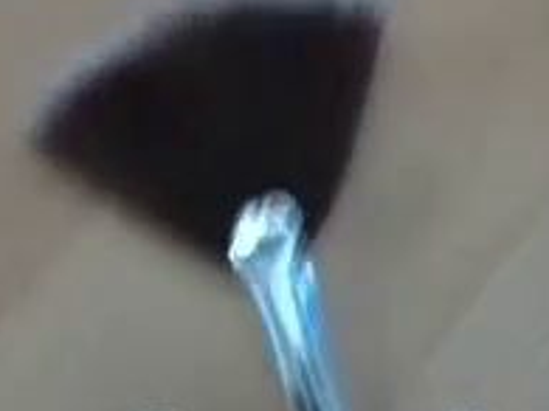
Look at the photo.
the surface at (246, 77) depth value - 12 centimetres.
the fan brush seen at (232, 142) depth value - 12 centimetres.
the surface at (449, 35) depth value - 12 centimetres.
